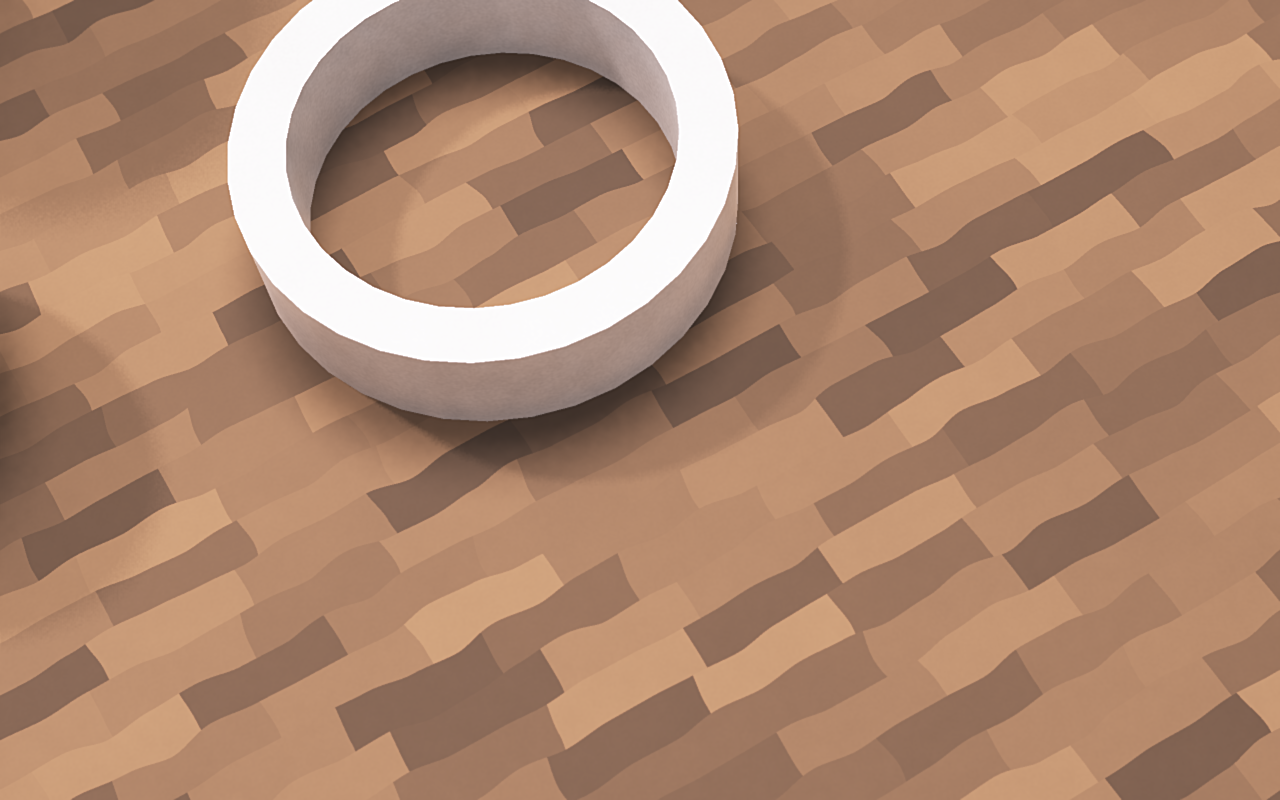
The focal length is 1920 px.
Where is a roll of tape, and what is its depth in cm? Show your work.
Location: (498, 343)
Edges: (234, 210), (736, 210)
Size in the image = 736 - 234 = 502 px
Actual size ≈ 9.5 cm
Depth = focal length × actual size / size in the image = 1920 × 9.5 / 502 = 36.3 cm
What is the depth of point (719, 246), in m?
0.368
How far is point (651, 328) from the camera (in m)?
0.360
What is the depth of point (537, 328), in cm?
34.9
